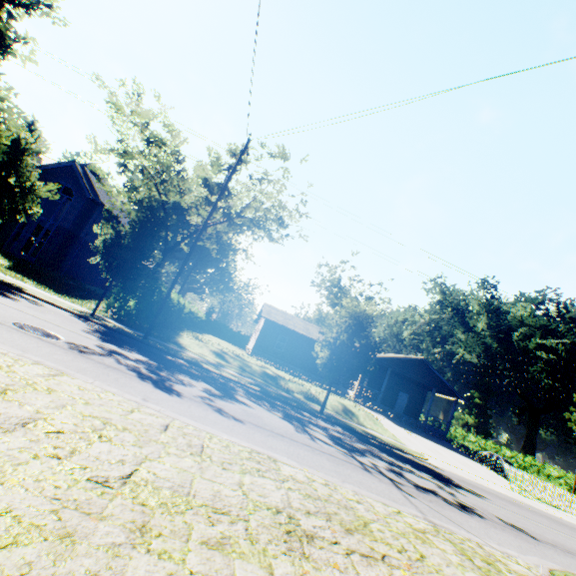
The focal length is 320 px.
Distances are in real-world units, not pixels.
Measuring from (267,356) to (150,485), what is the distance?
30.9 m

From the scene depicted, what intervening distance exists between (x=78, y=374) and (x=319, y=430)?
831 centimetres

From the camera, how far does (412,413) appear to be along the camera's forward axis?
116ft

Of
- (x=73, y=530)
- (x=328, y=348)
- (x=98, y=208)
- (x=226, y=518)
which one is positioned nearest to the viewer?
(x=73, y=530)

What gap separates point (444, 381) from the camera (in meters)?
30.8

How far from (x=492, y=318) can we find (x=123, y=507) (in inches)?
3334

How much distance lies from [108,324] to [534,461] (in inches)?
2010

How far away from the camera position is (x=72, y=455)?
11.1 ft

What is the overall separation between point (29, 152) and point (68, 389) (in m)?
16.8

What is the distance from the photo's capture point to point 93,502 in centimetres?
277

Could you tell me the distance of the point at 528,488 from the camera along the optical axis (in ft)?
80.6

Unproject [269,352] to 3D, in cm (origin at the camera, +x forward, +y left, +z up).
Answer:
(3387, 199, -684)

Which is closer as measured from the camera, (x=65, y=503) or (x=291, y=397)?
(x=65, y=503)

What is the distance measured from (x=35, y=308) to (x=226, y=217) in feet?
48.4

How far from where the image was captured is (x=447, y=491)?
1049cm

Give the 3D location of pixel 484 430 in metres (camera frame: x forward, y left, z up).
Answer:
(66.53, -41.20, -29.84)

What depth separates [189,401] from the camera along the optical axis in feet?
25.0

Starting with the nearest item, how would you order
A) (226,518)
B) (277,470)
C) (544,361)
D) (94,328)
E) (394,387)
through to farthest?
(226,518) → (277,470) → (94,328) → (394,387) → (544,361)

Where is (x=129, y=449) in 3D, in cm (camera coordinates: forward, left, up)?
(397, 195, -198)

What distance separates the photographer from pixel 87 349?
8.46 metres

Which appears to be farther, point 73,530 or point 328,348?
point 328,348

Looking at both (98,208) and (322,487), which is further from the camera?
(98,208)

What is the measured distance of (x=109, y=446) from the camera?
12.6 feet
